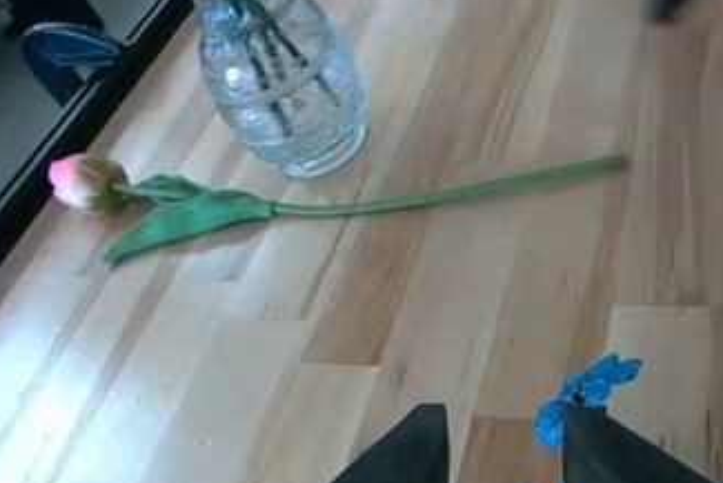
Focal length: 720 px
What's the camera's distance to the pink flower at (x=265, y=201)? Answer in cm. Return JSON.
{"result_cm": 36.9}

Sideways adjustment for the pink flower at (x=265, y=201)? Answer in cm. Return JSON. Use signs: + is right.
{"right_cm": -10.4}

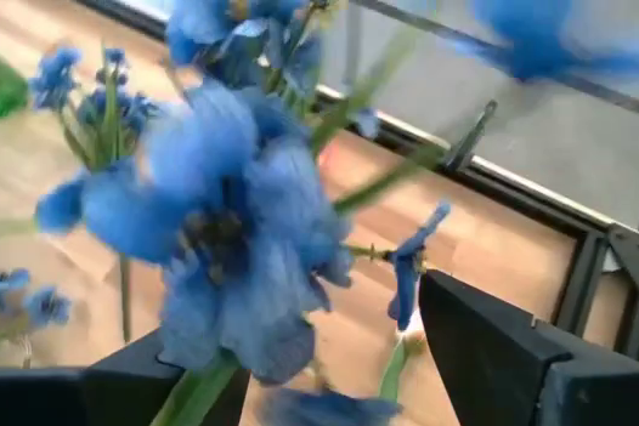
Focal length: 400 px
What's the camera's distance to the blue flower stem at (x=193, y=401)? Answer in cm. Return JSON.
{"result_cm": 6.1}

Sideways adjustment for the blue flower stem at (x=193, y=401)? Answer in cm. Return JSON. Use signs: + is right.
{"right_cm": -2.8}

